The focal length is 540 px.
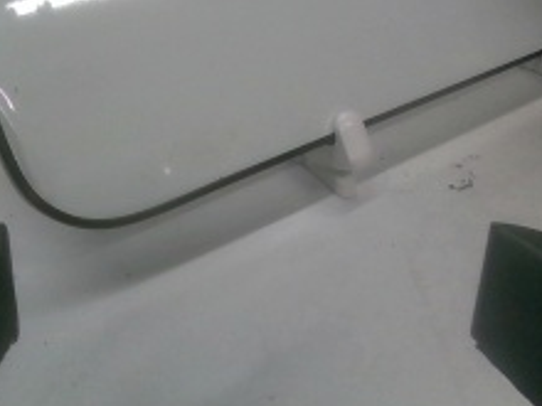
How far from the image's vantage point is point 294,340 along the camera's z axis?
179mm

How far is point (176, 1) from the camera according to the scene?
0.177m

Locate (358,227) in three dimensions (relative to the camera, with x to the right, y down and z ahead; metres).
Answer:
(0.034, 0.010, 0.220)

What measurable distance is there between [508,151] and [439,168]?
1.56 inches

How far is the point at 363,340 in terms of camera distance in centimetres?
18.3

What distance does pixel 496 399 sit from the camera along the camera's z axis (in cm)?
17.6

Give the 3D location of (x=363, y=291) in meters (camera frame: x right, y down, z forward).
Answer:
(0.032, 0.032, 0.198)

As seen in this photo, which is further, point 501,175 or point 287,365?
point 501,175

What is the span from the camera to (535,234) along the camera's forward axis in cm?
9.4

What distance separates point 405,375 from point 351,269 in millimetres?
43

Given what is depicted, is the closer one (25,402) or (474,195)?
(25,402)

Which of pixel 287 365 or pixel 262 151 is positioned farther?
pixel 262 151

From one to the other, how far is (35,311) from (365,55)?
6.25 inches

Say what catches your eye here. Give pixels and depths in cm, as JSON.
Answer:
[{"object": "white foot clip", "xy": [348, 146], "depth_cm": 21.3}]

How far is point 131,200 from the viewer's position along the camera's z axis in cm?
17.0

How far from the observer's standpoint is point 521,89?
1.025 feet

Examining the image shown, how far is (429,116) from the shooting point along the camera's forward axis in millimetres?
283

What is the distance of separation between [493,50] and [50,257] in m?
0.219
